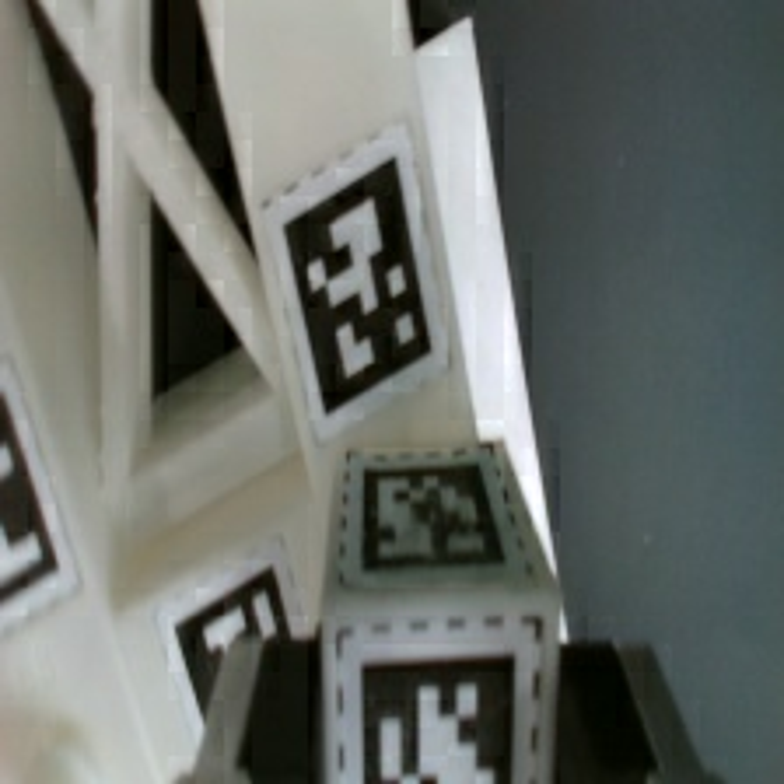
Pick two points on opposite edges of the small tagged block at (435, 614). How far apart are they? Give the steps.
True size ≈ 2.8 cm
Edge pixels: (323, 614), (558, 614)
Apparent size = 558 - 323 = 235 px
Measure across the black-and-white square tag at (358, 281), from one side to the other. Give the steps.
True size ≈ 2.3 cm
Edge pixels: (288, 297), (428, 267)
Apparent size = sqrt((428 - 288)^2 + (297 - 267)^2) = 143 px
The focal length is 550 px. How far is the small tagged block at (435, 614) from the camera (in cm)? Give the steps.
Distance from the camera = focal length * true size / apparent size = 550 * 2.8 / 235 = 6.6 cm
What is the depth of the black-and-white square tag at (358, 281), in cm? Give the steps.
Distance from the camera = focal length * true size / apparent size = 550 * 2.3 / 143 = 8.8 cm
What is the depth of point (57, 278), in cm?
10.1
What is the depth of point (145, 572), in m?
0.103
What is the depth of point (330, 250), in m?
0.091
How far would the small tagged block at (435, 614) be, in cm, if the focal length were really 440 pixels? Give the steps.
Distance from the camera = focal length * true size / apparent size = 440 * 2.8 / 235 = 5.2 cm
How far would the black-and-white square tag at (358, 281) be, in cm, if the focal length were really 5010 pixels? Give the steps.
Distance from the camera = focal length * true size / apparent size = 5010 * 2.3 / 143 = 80.6 cm
